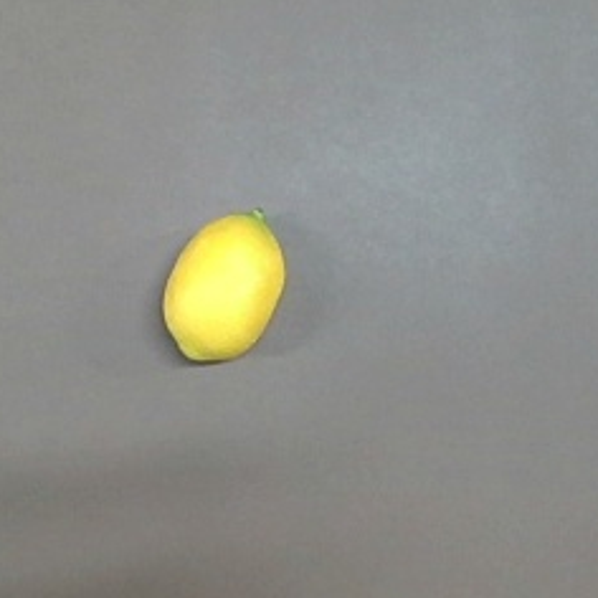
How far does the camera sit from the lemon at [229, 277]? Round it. 54 centimetres
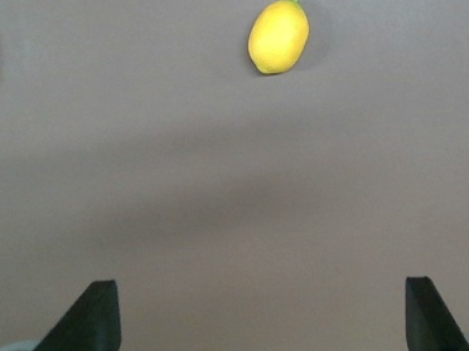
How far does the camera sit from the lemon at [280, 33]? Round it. 53 centimetres
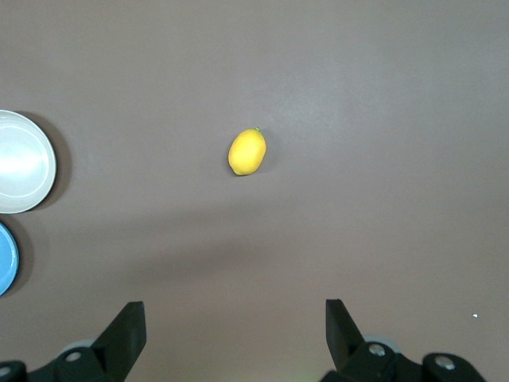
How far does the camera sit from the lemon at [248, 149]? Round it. 54 centimetres
